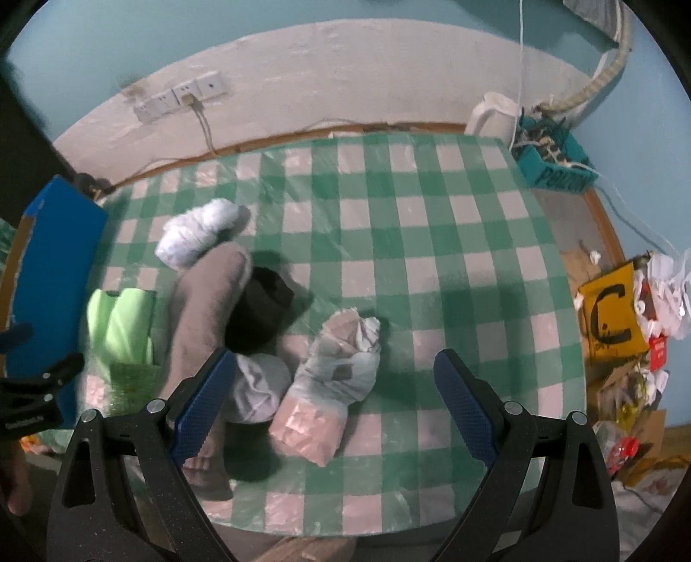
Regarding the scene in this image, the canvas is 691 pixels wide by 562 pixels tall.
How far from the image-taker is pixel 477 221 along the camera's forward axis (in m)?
0.246

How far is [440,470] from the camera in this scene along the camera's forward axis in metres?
0.161

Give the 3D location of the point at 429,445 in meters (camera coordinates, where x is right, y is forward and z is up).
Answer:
(0.077, 0.175, -0.134)

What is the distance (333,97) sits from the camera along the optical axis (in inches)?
26.68

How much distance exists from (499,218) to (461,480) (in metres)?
0.256

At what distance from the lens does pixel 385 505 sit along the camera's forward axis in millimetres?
149

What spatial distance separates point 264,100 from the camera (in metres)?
0.661

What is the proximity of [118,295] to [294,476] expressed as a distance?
0.901ft

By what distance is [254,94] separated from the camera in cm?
63.5

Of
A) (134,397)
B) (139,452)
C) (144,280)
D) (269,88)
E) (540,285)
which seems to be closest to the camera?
(139,452)

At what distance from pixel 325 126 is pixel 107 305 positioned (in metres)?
0.810

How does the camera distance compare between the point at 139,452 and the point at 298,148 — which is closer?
the point at 139,452

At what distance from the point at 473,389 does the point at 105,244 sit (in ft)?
1.349

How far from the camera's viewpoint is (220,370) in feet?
0.303

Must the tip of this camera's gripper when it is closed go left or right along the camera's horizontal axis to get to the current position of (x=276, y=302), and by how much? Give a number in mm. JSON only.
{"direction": "left", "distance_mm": 46}

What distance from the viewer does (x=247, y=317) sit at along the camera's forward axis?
0.201 metres

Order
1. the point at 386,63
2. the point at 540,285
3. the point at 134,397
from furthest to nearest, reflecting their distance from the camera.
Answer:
the point at 386,63
the point at 540,285
the point at 134,397

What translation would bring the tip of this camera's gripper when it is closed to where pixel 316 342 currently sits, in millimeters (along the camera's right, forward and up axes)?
(-13, 54, -7)

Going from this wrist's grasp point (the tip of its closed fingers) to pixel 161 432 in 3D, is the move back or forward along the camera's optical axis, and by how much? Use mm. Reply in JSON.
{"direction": "back", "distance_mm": 71}

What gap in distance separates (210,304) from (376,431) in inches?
6.24

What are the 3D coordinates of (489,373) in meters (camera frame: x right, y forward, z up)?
(0.136, 0.194, -0.081)

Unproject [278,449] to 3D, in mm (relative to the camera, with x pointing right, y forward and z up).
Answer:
(-45, 182, -138)

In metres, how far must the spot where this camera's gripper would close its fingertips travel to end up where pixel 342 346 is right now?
0.048

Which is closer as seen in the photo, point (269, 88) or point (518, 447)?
point (518, 447)

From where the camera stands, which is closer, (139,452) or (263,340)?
(139,452)

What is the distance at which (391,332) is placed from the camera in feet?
0.732

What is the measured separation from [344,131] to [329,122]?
0.060 meters
